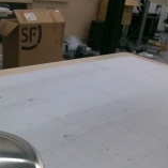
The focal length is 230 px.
Input: From where this photo was taken, how far away is point x=131, y=31? No need to be exact.
Output: about 13 feet
Input: Camera-to-point x=161, y=50 range? No need to be exact.
Output: about 13 feet
Input: Let me know the depth of point x=79, y=27. No need to be exact.
Output: about 12 feet
